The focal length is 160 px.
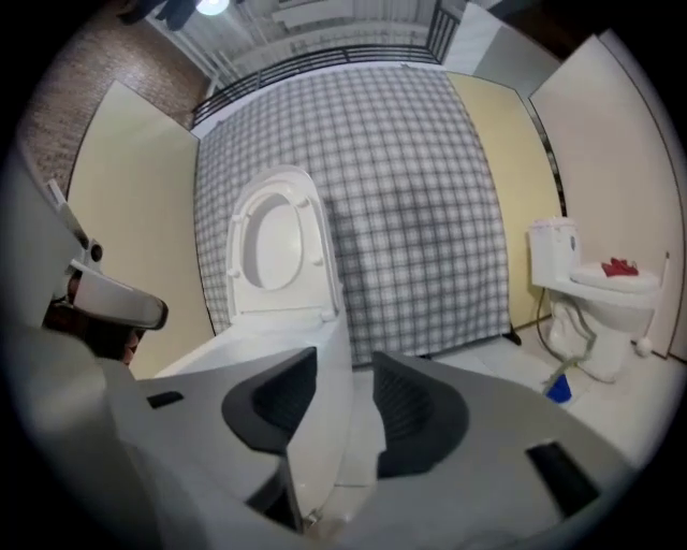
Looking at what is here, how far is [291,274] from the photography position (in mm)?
489

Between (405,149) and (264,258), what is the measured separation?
0.786 meters

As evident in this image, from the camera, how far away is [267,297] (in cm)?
47.1

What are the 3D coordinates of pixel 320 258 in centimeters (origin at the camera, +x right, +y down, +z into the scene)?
(-6.9, -4.2, 44.5)

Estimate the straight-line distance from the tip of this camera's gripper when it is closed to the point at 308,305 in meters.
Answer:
0.367

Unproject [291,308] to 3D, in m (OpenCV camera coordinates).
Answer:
(-0.161, 0.106, 0.465)

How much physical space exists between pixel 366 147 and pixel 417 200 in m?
0.344

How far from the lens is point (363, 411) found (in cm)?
53.7

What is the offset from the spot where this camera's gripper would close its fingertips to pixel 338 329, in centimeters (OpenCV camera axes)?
(-1.1, 10.0, 32.3)

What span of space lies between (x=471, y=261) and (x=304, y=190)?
0.799m

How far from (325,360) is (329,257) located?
0.879 ft

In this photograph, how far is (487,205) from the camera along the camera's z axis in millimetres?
627

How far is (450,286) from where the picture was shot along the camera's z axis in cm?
69.7

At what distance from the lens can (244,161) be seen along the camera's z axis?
74.3 cm

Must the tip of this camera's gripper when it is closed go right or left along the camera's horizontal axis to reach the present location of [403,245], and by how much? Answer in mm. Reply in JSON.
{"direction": "right", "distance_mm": 265}

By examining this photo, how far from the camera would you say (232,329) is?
447 millimetres

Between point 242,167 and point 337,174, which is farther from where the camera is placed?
point 242,167

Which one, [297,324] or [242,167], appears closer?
[297,324]

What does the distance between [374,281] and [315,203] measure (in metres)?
0.423

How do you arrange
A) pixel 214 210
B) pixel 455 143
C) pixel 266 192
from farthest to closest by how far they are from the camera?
1. pixel 214 210
2. pixel 455 143
3. pixel 266 192

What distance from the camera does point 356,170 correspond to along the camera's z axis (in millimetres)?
664

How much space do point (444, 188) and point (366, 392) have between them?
3.318ft

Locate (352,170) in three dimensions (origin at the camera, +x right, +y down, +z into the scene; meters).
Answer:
(0.034, -0.472, 0.666)

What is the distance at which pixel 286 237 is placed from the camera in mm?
513

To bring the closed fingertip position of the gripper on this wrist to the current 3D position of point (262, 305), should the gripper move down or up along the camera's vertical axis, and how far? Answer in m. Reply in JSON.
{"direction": "down", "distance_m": 0.049}

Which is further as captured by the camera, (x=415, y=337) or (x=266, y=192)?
(x=415, y=337)

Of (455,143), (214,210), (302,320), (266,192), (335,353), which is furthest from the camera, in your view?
(214,210)
